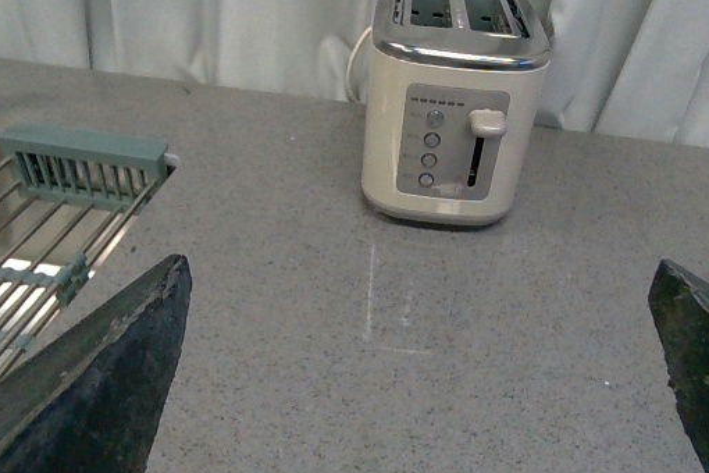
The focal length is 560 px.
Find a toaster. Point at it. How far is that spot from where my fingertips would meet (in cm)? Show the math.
Where the fingertips would meet: pixel (420, 274), depth: about 10.2 cm
Toaster: pixel (458, 41), depth: about 45.0 cm
Ahead = object depth - fingertip depth = 45.0 - 10.2 = 34.8 cm
Right of the fingertips: about 6.6 cm
Down from the fingertips: about -12.6 cm
Total distance = sqrt(ahead^2 + right^2 + down^2) = sqrt(34.8^2 + 6.6^2 + (-12.6)^2) = 37.6 cm
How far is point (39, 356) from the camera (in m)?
0.07
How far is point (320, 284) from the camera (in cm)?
47.3
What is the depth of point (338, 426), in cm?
36.6
